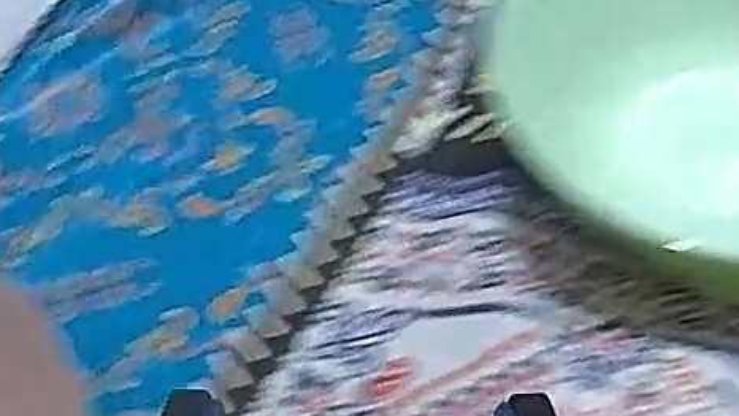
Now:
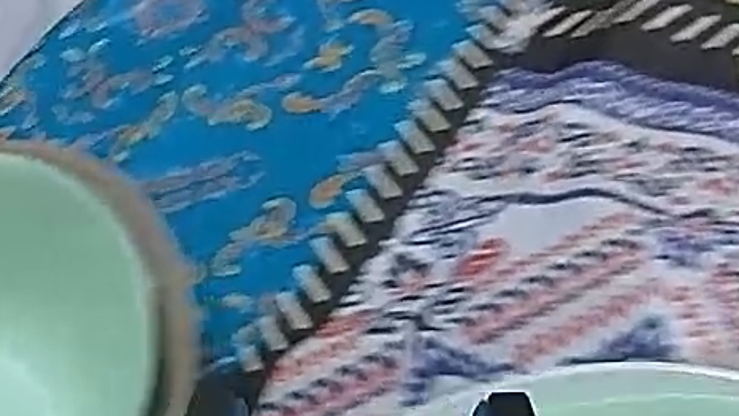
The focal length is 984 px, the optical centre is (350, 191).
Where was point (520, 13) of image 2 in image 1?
[425, 113]
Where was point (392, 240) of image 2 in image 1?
[295, 354]
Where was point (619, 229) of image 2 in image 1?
[529, 347]
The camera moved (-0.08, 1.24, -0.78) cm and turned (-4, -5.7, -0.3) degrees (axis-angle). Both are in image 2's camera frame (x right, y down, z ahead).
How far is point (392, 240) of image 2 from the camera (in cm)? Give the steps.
In image 1: (295, 354)
Lens distortion: small
Without the rotation = (295, 354) rotated by (4, 5.7, 0.3) degrees = (392, 284)
Shift in y = 284 - 240 = 44 px
Pixels from centre = 284 - 191 = 93 px
Depth = (focal length * move down - pixels from centre * move ahead) / shift = (984 * 1.24 - 93 * (-0.78)) / 44 = (1220.16 - (-72.54)) / 44 = 1292.7 / 44 = 29.4 cm
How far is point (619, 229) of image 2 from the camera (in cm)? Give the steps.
In image 1: (529, 347)
Lens distortion: small
Without the rotation = (529, 347) rotated by (4, 5.7, 0.3) degrees = (630, 281)
Shift in y = 281 - 229 = 52 px
Pixels from centre = 281 - 191 = 90 px
Depth = (focal length * move down - pixels from centre * move ahead) / shift = (984 * 1.24 - 90 * (-0.78)) / 52 = (1220.16 - (-70.2)) / 52 = 1290.36 / 52 = 24.8 cm
